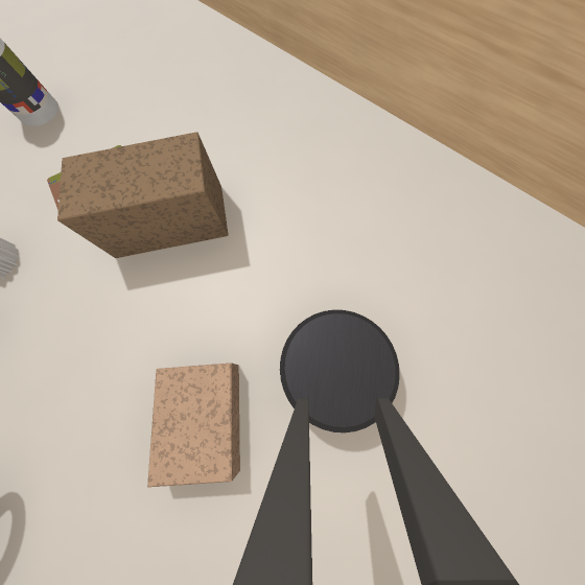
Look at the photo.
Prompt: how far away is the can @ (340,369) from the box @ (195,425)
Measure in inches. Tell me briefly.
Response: approx 4.3 inches

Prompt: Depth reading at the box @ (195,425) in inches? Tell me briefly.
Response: Maybe 7.9 inches.

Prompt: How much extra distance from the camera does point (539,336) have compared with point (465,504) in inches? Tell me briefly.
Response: Point (539,336) is farther by 1.3 inches.

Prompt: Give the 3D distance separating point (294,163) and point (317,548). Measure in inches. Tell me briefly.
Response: roughly 12.9 inches

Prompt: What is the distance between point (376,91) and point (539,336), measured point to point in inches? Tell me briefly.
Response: Roughly 15.9 inches in a straight line.

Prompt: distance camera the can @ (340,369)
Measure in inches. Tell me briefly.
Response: It's about 7.8 inches away.

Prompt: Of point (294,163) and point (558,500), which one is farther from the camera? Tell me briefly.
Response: Looks like point (294,163).

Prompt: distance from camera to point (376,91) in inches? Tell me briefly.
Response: It's about 17.1 inches away.

